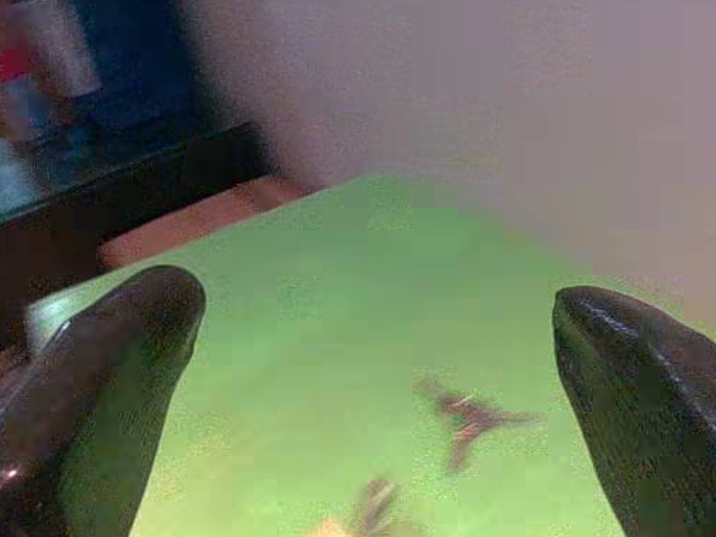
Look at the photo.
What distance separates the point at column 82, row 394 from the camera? 6.4 cm
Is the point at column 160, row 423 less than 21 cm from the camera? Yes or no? Yes
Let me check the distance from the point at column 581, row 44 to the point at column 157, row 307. 42.4 cm
